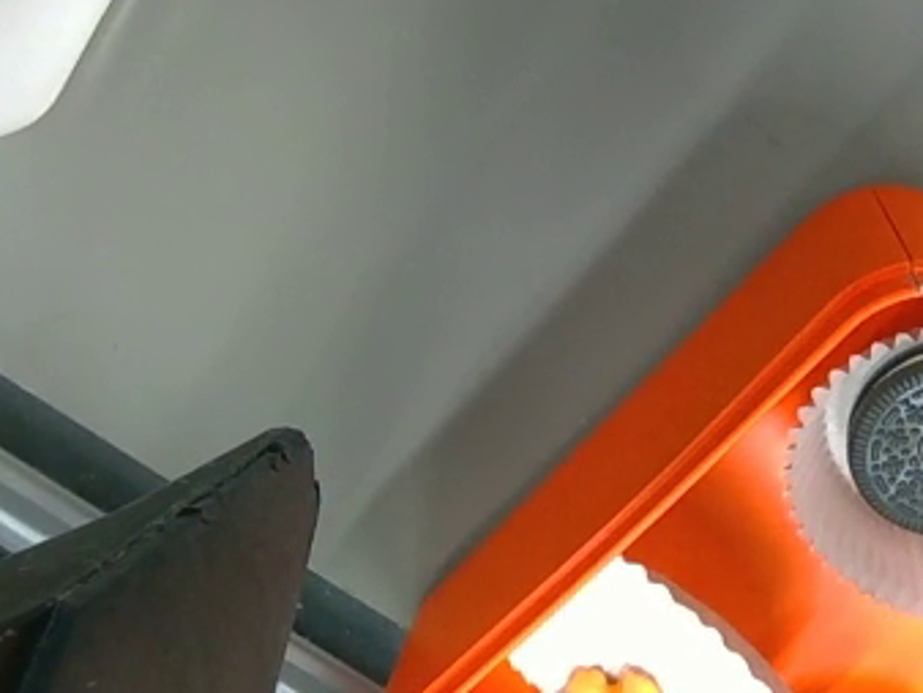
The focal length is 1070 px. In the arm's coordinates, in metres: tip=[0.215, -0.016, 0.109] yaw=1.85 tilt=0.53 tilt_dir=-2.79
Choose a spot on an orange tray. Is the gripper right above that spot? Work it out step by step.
Orange tray: pixel (673, 487)
Where the gripper would land: (642, 252)
Offset right in the picture ~ 0.008 m
Offset up in the picture ~ -0.027 m
Picture right, in the arm's axes = (cos(yaw), sin(yaw)) = (cos(1.85), sin(1.85)) = (-0.276, 0.961)
Picture up, in the arm's axes = (-sin(yaw), cos(yaw)) = (-0.961, -0.276)
Move = offset right * picture right + offset up * picture up = 0.008 * (-0.276, 0.961) + (-0.027) * (-0.961, -0.276) = (0.024, 0.015) m
Goal = tip + move = (0.215, -0.016) + (0.024, 0.015) = (0.239, -0.001) m
Distance to move = sqrt(0.024**2 + 0.015**2) = 0.028 m
Lined up (within 0.02 m)? 0.028 >= 0.02, so no
